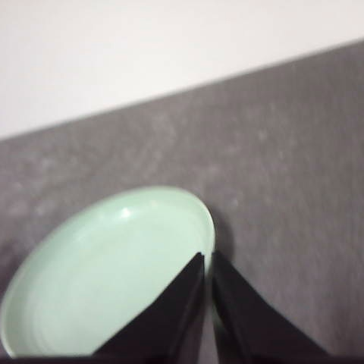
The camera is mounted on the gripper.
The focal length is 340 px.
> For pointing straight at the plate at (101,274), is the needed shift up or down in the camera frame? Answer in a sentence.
In the wrist camera image, pointing straight at the plate at (101,274) requires the gripper to move down.
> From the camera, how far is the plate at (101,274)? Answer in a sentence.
The estimated depth of the plate at (101,274) from the camera is 0.331m.
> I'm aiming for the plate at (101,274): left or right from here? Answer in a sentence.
From the hand's current position, the plate at (101,274) is to the left.
